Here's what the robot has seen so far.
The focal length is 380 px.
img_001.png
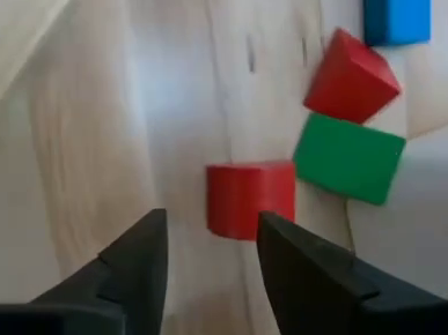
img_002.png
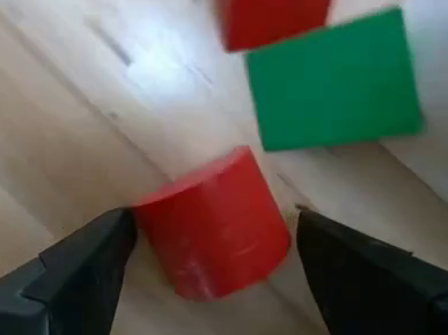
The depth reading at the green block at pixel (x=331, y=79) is 3.9 inches.
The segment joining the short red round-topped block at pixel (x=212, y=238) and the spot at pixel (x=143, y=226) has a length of 0.8 inches.
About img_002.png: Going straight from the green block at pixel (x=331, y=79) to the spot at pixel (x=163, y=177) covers 2.0 inches.
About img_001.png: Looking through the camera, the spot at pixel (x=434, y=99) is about 8.0 inches away.
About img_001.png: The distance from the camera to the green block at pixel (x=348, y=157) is 6.5 inches.
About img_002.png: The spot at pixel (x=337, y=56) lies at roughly 3.8 inches from the camera.
